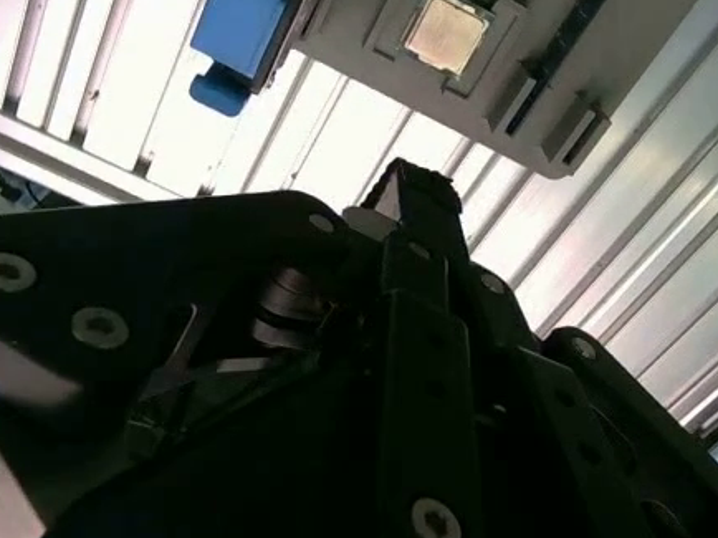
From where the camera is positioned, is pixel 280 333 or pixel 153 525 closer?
pixel 153 525

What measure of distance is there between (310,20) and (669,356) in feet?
1.092

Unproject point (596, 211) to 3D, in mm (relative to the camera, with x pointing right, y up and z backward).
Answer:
(144, 35, -393)

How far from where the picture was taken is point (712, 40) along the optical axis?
332mm

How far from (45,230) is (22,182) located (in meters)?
1.373

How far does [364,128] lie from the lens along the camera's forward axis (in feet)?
1.219

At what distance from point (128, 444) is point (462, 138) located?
320 millimetres

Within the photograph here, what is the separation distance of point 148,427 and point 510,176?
1.087 ft

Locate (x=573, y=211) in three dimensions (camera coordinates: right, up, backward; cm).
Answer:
(13.0, 3.5, -39.4)

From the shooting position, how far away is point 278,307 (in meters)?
0.113

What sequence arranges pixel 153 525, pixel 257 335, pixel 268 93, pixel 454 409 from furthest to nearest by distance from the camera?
pixel 268 93, pixel 257 335, pixel 454 409, pixel 153 525

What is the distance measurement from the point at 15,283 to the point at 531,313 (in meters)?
0.395

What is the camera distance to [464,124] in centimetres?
35.8

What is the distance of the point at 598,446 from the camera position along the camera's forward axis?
0.090 meters

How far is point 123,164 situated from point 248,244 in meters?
0.321

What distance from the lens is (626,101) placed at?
0.353 metres

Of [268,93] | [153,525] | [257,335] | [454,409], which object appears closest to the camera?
[153,525]

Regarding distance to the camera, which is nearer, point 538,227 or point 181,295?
point 181,295

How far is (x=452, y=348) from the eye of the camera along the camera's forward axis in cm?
9.7

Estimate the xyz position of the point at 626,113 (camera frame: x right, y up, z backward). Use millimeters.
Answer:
(149, 87, -357)

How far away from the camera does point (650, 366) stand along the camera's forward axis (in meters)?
0.457

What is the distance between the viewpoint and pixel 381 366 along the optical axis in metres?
0.088

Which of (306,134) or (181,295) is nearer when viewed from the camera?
(181,295)
